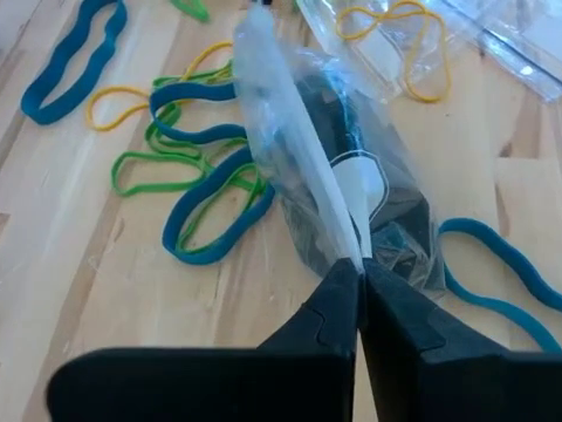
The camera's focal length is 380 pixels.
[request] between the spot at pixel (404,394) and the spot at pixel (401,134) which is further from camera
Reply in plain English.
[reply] The spot at pixel (401,134) is farther.
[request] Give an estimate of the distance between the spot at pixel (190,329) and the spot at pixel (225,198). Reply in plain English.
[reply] ~9.1 centimetres
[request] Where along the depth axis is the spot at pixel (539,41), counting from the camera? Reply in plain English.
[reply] Somewhere near 28.2 centimetres.
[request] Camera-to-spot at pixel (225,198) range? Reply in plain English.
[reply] Estimated at 27.5 centimetres.
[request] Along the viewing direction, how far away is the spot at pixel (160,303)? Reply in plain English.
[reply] I'd estimate 25.0 centimetres.
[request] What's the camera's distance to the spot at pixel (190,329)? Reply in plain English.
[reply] 23.9 centimetres or so.
